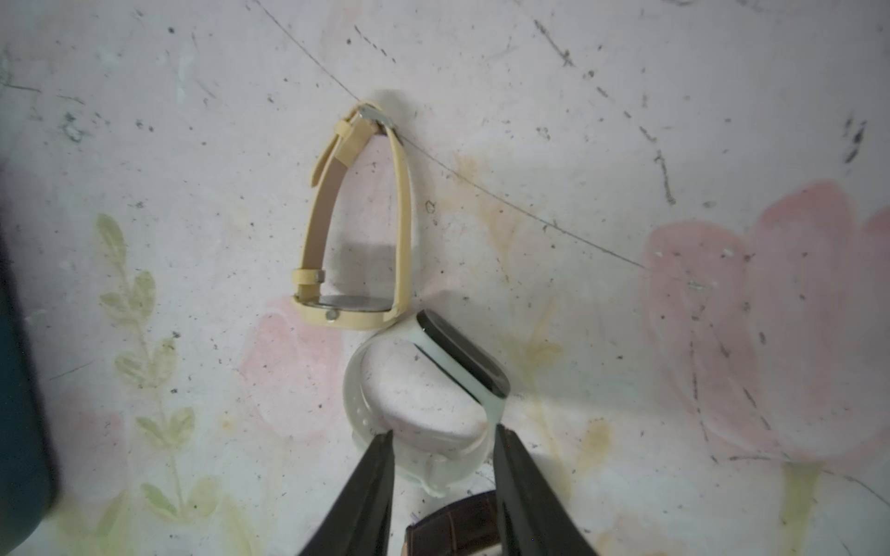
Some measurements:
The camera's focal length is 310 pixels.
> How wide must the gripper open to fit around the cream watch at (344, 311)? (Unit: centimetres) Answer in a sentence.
The cream watch at (344, 311) is approximately 3.8 cm in width.
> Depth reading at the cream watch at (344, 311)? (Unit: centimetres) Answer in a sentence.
From the viewpoint of this photo, the cream watch at (344, 311) is 10.5 cm away.
